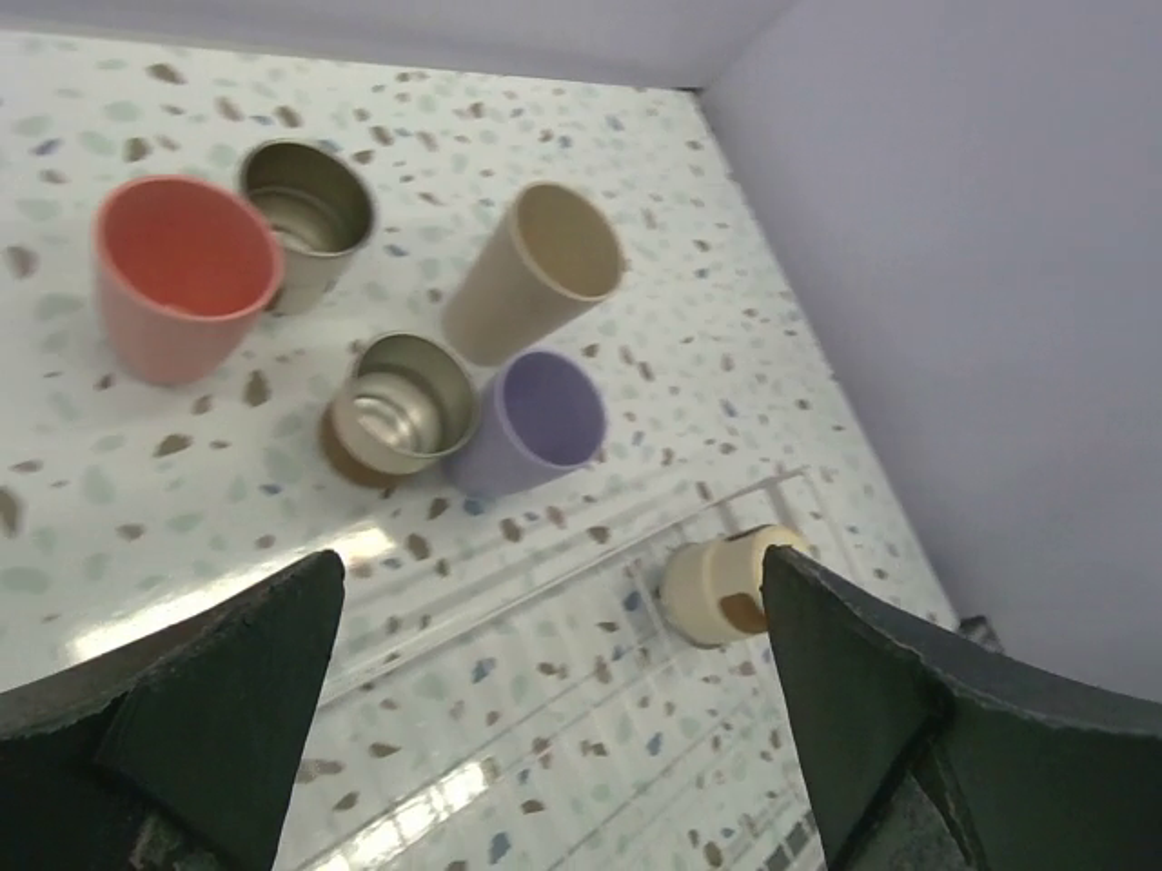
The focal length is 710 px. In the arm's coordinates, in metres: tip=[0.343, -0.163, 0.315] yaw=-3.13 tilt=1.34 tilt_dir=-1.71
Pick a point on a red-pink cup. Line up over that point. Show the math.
Red-pink cup: at (178, 271)
Where the gripper would land: (255, 695)
Offset right in the picture ≈ -0.091 m
Offset up in the picture ≈ 0.211 m
Picture right, in the arm's axes = (cos(yaw), sin(yaw)) = (cos(-3.13), sin(-3.13)) = (-1.000, -0.012)
Picture up, in the arm's axes = (-sin(yaw), cos(yaw)) = (0.012, -1.000)
Move = offset right · picture right + offset up · picture up = -0.091 · (-1.000, -0.012) + 0.211 · (0.012, -1.000) = (0.094, -0.210) m
New position = tip + move = (0.343, -0.163) + (0.094, -0.210) = (0.437, -0.373) m
Length of the move = √(0.094² + (-0.210)²) = 0.230 m
Lined up before moving (within 0.02 m)? 0.230 ≥ 0.02, so no
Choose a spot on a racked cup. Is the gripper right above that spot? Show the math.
Racked cup: at (730, 585)
Where the gripper would land: (255, 695)
Offset right in the picture ≈ 0.253 m
Offset up in the picture ≈ 0.074 m
Picture right, in the arm's axes = (cos(yaw), sin(yaw)) = (cos(-3.13), sin(-3.13)) = (-1.000, -0.012)
Picture up, in the arm's axes = (-sin(yaw), cos(yaw)) = (0.012, -1.000)
Move = offset right · picture right + offset up · picture up = 0.253 · (-1.000, -0.012) + 0.074 · (0.012, -1.000) = (-0.252, -0.077) m
New position = tip + move = (0.343, -0.163) + (-0.252, -0.077) = (0.091, -0.240) m
Length of the move = √((-0.252)² + (-0.077)²) = 0.264 m
Lined up (within 0.02 m)? 0.264 ≥ 0.02, so no
